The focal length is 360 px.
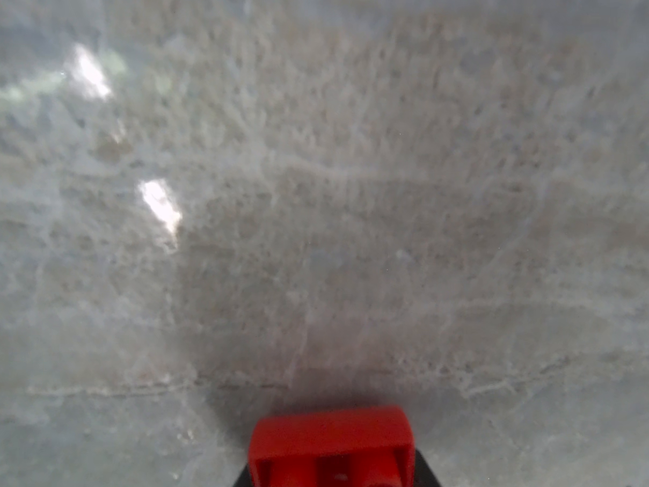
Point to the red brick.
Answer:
[331,434]

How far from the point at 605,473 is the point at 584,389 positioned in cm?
4.1

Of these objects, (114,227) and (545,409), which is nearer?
(114,227)

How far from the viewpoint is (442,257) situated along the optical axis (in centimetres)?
7.4

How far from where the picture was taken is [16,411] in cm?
7.9

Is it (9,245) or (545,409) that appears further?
(545,409)

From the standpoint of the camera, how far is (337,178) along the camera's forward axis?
0.07 metres

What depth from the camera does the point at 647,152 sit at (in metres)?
0.07

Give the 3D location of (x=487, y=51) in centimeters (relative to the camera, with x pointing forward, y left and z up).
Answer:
(6.0, -2.7, 2.9)

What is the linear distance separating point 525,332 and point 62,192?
0.10 m

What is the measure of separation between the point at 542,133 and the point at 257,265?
0.06m

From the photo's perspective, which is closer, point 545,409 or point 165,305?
point 165,305

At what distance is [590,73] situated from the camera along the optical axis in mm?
63

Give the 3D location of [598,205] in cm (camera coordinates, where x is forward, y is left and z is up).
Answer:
(7.3, -5.6, 0.7)

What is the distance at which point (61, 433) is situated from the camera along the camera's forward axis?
3.27 inches

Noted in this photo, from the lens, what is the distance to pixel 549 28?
6.0cm

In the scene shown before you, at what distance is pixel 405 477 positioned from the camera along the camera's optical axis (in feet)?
0.24

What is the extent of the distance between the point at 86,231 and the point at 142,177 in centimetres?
1.4
